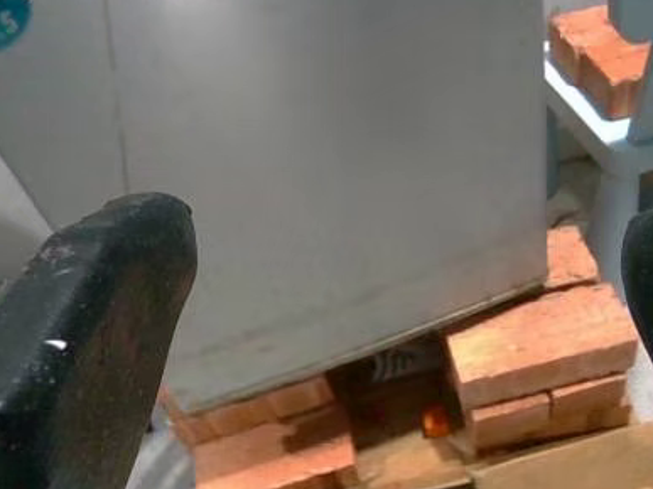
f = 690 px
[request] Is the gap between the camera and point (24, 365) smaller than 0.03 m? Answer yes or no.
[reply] No.
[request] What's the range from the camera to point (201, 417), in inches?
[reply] Point (201, 417) sits about 34.2 in away.
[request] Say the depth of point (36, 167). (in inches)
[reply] 20.2 in, roughly.
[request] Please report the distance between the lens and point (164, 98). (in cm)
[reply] Roughly 49.9 cm from the viewpoint.
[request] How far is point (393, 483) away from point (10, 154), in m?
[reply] ~0.577 m
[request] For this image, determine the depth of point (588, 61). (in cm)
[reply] I'd estimate 81.4 cm.
